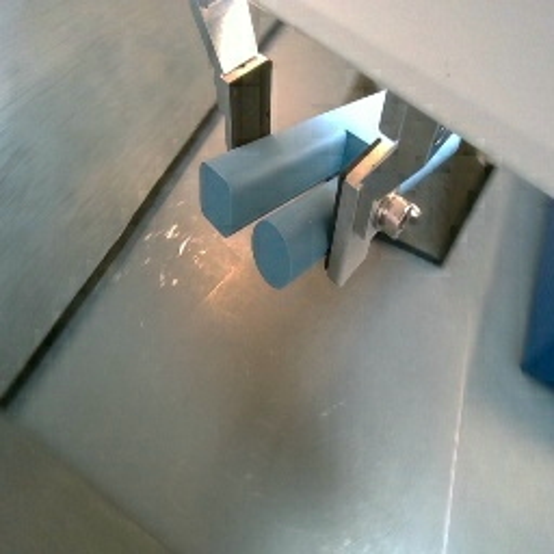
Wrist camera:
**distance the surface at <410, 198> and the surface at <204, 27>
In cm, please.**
20.6 cm

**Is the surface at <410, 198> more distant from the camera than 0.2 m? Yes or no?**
yes

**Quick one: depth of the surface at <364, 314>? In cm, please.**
23.7 cm

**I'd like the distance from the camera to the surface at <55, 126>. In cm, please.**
23.1 cm

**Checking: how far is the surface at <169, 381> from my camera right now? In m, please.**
0.213 m

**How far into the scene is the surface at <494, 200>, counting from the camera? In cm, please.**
28.8 cm

